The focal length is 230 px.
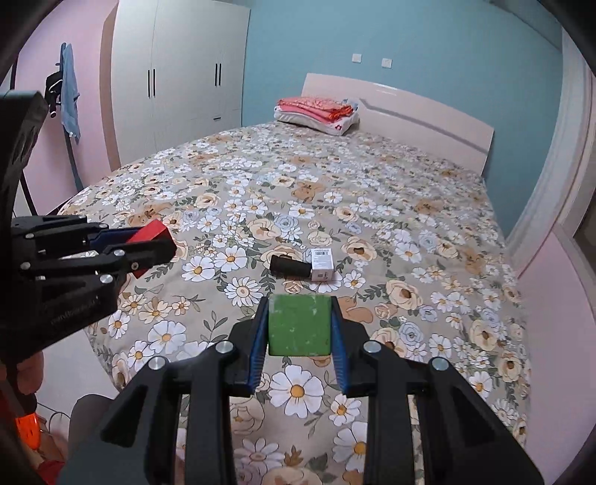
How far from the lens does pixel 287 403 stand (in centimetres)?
26.7

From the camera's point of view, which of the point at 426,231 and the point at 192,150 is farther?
the point at 192,150

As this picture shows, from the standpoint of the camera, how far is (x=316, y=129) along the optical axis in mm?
1643

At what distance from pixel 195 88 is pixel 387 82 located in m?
1.845

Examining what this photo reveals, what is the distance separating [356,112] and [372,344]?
2.018 m

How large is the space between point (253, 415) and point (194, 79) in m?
2.582

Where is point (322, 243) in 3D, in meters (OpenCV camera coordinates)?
(0.054, -0.012, 0.565)

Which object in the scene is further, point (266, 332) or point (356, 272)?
point (356, 272)

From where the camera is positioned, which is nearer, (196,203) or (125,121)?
(196,203)

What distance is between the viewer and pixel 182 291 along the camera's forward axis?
15.83 inches

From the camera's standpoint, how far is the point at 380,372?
65 mm

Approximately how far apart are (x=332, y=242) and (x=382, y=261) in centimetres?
13.4

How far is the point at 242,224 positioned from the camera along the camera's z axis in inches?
22.92

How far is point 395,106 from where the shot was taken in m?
1.523

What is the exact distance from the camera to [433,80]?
1244 mm

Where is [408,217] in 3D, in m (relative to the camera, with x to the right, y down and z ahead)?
(0.370, -0.106, 0.724)

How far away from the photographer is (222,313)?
38.2 centimetres
